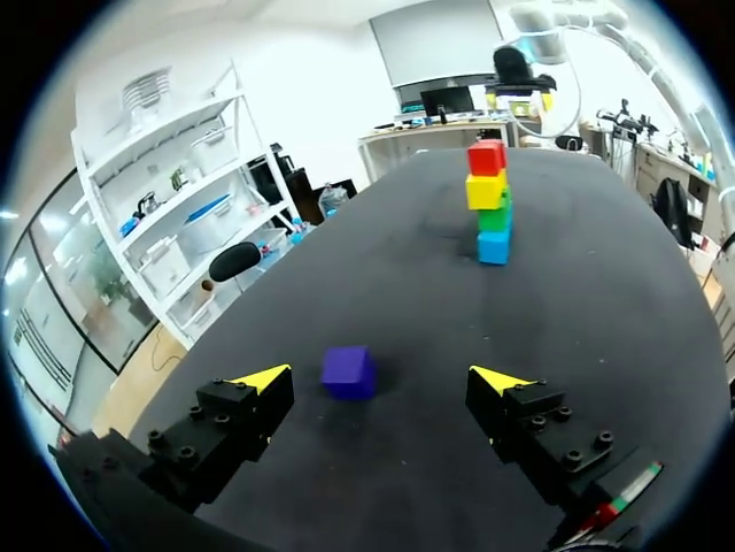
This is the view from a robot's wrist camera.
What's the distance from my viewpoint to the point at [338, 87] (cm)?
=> Depth: 218.3 cm.
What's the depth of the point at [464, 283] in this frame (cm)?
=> Looks like 23.5 cm.
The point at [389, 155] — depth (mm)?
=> It's 3203 mm away.
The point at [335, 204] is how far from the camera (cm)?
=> The camera is 207.0 cm from the point at [335, 204].
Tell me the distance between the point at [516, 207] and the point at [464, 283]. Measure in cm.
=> It comes to 20.1 cm.
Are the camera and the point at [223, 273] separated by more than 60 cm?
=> Yes.
